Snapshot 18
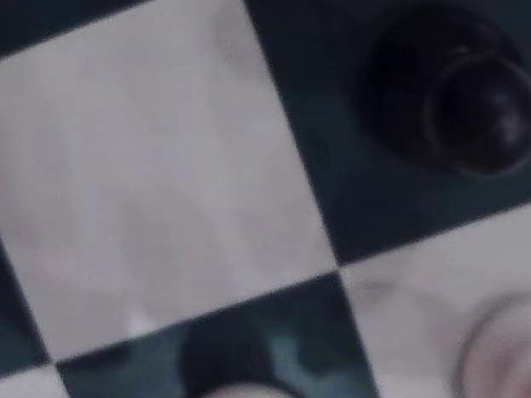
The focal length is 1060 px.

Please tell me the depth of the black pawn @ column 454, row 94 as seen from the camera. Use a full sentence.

Judging by eye, the black pawn @ column 454, row 94 is 3.5 in from the camera.

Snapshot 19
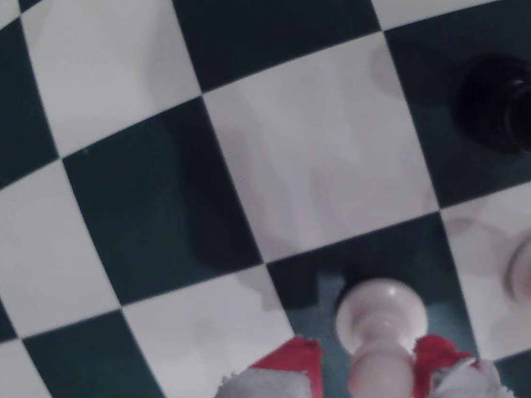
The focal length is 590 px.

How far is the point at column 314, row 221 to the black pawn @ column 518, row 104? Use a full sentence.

The real-world distance between the point at column 314, row 221 and the black pawn @ column 518, row 104 is approximately 1.9 in.

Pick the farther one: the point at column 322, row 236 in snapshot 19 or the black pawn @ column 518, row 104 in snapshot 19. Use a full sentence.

Between the point at column 322, row 236 in snapshot 19 and the black pawn @ column 518, row 104 in snapshot 19, the object deeper in the scene is the point at column 322, row 236 in snapshot 19.

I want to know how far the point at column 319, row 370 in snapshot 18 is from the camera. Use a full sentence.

Measured from the camera, the point at column 319, row 370 in snapshot 18 is 4.9 in away.

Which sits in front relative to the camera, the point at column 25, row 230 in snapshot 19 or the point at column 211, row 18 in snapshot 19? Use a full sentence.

Between the point at column 25, row 230 in snapshot 19 and the point at column 211, row 18 in snapshot 19, the one closer to the camera is the point at column 211, row 18 in snapshot 19.

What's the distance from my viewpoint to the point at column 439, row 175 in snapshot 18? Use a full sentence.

Along the camera's viewing axis, the point at column 439, row 175 in snapshot 18 is 4.7 in out.

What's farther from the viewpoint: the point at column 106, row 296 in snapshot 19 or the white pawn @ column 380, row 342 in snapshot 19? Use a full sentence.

Given the point at column 106, row 296 in snapshot 19 and the white pawn @ column 380, row 342 in snapshot 19, the farther one from the lens is the point at column 106, row 296 in snapshot 19.

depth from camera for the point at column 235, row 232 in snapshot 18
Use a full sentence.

The range from the camera to the point at column 235, row 232 in snapshot 18 is 4.7 in.

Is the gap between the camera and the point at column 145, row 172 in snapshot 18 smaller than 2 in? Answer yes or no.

no

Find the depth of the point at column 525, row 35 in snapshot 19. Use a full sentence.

Judging by eye, the point at column 525, row 35 in snapshot 19 is 3.8 in from the camera.

